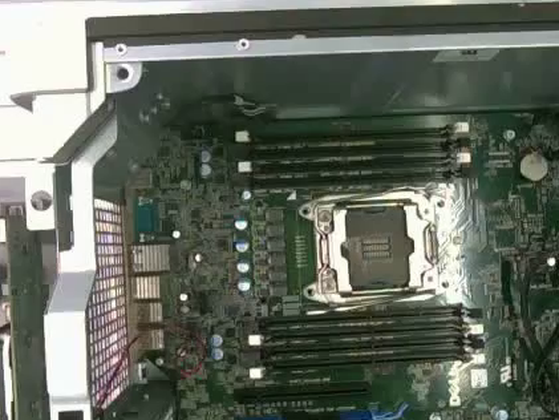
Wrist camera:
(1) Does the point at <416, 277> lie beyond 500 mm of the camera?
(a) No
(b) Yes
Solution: (a) No
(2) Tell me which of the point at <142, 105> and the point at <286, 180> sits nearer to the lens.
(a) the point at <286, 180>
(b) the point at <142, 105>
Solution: (b) the point at <142, 105>
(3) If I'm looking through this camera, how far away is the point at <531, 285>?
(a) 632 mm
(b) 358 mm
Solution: (b) 358 mm
